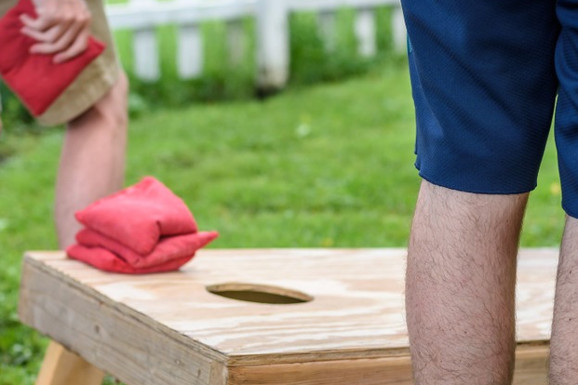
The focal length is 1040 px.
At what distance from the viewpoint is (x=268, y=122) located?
557cm

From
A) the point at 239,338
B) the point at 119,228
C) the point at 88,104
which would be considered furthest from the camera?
the point at 88,104

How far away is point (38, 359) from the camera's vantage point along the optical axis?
9.16 feet

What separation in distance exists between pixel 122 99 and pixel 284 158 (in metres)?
2.28

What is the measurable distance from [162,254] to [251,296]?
8.6 inches

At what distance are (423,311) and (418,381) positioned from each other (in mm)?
107

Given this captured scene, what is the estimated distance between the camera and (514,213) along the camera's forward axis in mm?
1416

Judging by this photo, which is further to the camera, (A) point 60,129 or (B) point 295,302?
(A) point 60,129

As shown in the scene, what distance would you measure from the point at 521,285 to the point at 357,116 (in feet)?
10.9

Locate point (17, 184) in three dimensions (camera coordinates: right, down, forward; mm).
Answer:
(-1198, -35, 4572)

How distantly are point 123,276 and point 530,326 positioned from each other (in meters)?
0.82

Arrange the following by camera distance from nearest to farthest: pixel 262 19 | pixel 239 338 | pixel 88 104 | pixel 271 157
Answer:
pixel 239 338 < pixel 88 104 < pixel 271 157 < pixel 262 19

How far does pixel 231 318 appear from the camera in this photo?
1.84m

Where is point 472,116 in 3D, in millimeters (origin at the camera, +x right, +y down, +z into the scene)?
(235, -97, 1346)

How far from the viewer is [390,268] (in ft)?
7.97

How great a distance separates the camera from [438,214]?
4.69 feet

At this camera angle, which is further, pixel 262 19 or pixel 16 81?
pixel 262 19

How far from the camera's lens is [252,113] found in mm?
5834

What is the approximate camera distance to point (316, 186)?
4447 mm

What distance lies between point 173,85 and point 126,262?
4200mm

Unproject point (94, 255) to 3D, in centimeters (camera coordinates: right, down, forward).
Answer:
(-41, 13, 219)

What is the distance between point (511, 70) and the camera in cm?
133

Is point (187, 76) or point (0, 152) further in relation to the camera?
point (187, 76)
